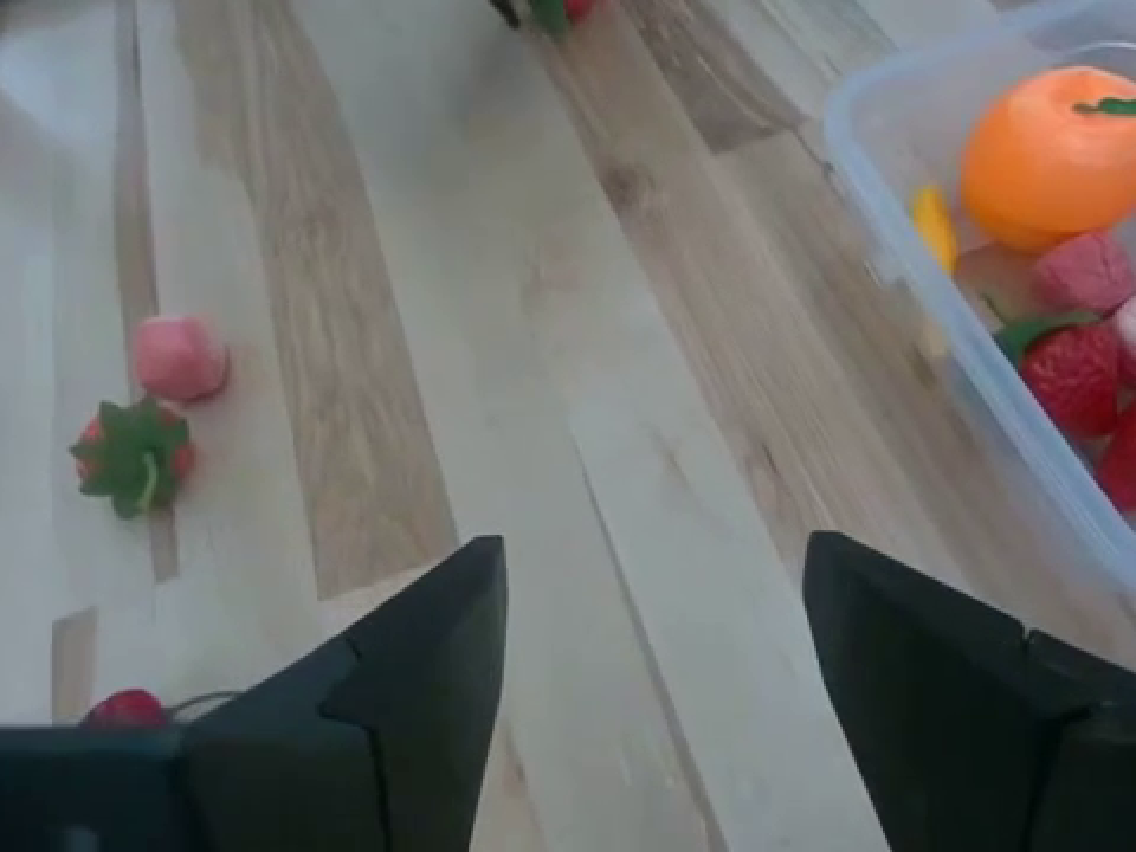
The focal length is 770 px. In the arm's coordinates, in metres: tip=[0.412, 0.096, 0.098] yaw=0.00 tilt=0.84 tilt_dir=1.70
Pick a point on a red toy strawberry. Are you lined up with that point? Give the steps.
Red toy strawberry: at (133, 450)
Where the gripper would land if lowered vertically: (682, 686)
Gap right in the image ≈ -0.166 m
Gap up in the image ≈ 0.069 m
Image right, in the arm's axes = (cos(yaw), sin(yaw)) = (cos(0.00), sin(0.00)) = (1.000, 0.000)
Image up, in the arm's axes = (-sin(yaw), cos(yaw)) = (0.000, 1.000)
Move = gap right * image right + gap up * image up = -0.166 * (1.000, 0.000) + 0.069 * (0.000, 1.000) = (-0.166, 0.069) m
Target = tip + move = (0.412, 0.096) + (-0.166, 0.069) = (0.246, 0.165) m
Distance to move = sqrt((-0.166)^2 + 0.069^2) = 0.180 m
Lined up (within 0.02 m)? 0.180 >= 0.02, so no
